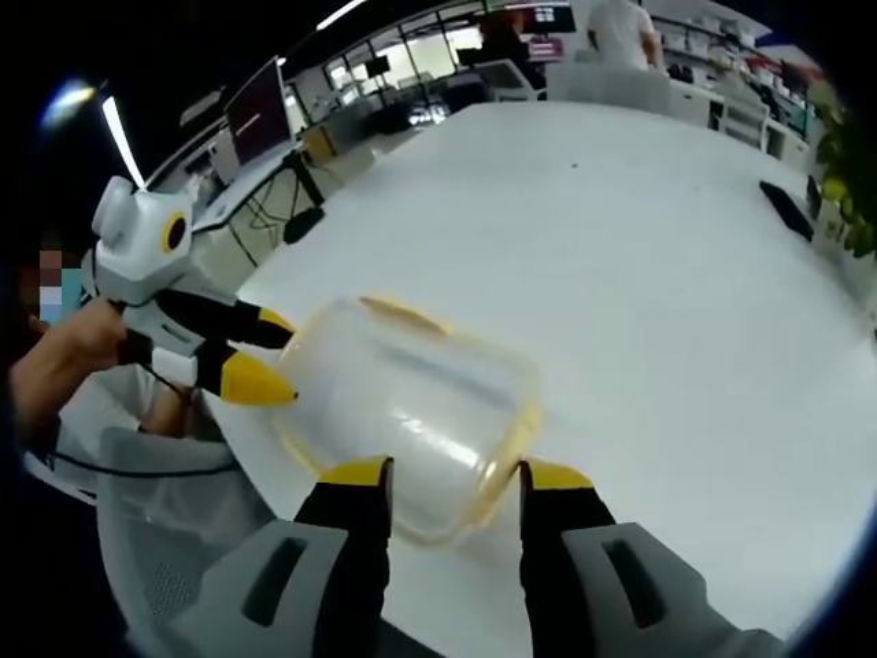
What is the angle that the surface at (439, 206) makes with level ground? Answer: About 0 deg
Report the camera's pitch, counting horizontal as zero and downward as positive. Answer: About 50 deg
